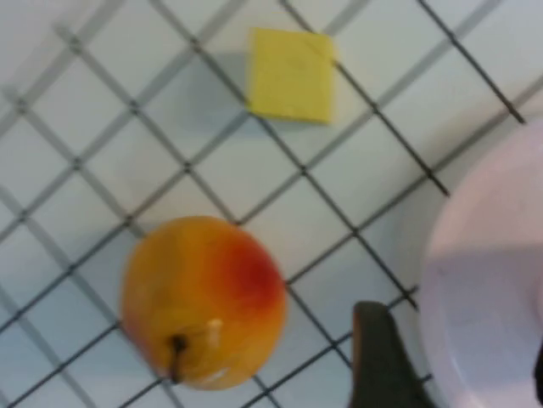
From the camera's point of view, is the surface at (92, 303) more than 60 centimeters away? Return JSON.
Answer: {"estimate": false}
How far back from the lens is the surface at (209, 277), in cm? Return JSON.
Answer: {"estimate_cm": 22.6}
Give the 3D distance separating the surface at (209, 277) and the surface at (148, 182). Use cm. Return JSON.
Answer: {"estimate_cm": 10.8}
